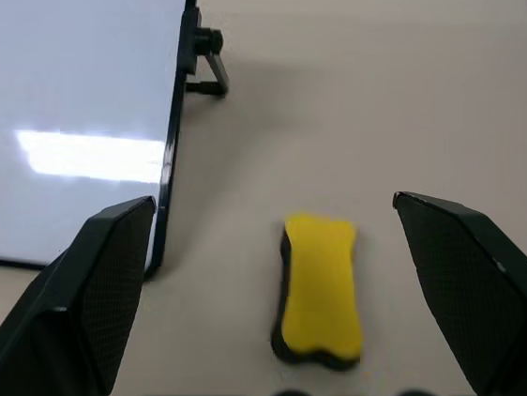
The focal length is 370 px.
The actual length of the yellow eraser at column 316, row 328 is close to 7.3 centimetres.
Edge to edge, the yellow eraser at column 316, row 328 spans 3.5 centimetres.
